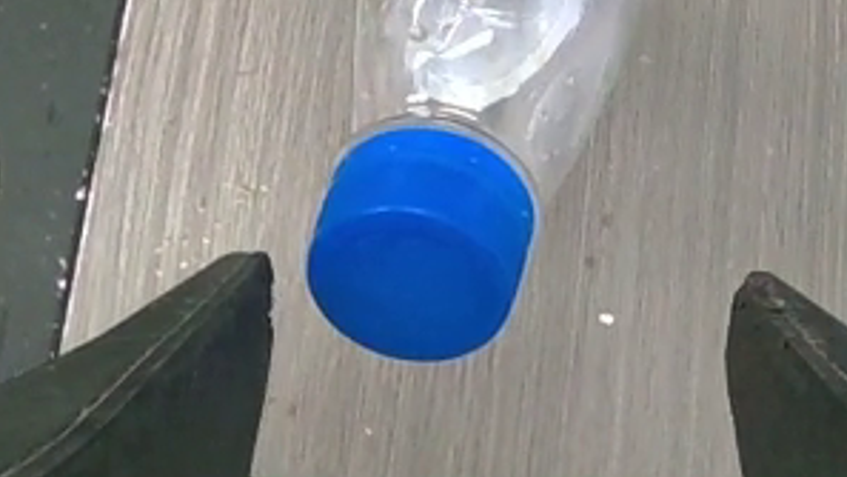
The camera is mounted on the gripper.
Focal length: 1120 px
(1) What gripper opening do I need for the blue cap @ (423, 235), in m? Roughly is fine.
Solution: 0.03 m
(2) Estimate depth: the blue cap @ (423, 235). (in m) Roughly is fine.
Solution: 0.14 m
